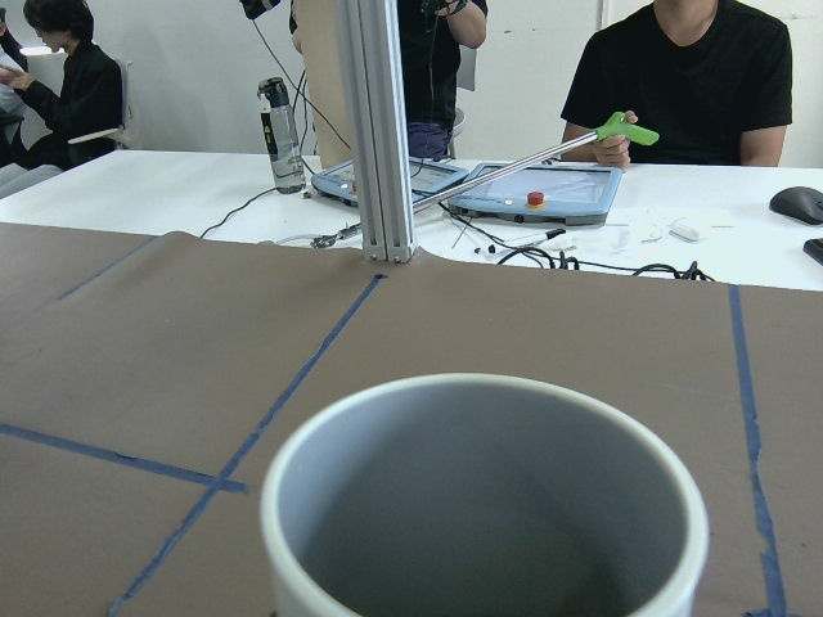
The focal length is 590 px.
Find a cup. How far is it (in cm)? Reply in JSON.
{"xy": [458, 494], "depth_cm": 15.8}
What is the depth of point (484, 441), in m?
0.15
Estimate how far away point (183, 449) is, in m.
0.51
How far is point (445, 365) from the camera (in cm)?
57.9
